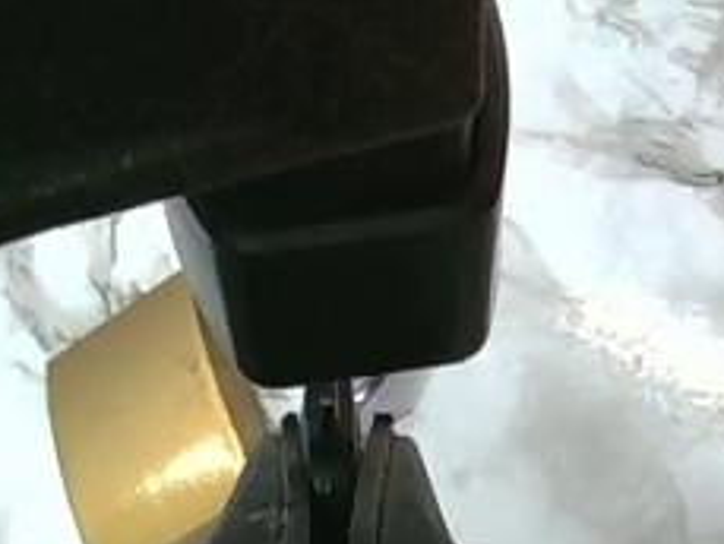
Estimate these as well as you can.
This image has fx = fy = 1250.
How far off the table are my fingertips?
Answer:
Around 0.118 m.
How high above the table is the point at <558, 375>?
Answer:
Around 0.000 m.
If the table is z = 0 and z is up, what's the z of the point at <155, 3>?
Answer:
Around 0.203 m.
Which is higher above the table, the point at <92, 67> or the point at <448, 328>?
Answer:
The point at <92, 67>.
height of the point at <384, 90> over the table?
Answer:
Around 0.190 m.
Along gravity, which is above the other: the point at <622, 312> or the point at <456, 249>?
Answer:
The point at <456, 249>.
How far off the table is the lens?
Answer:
Around 0.243 m.
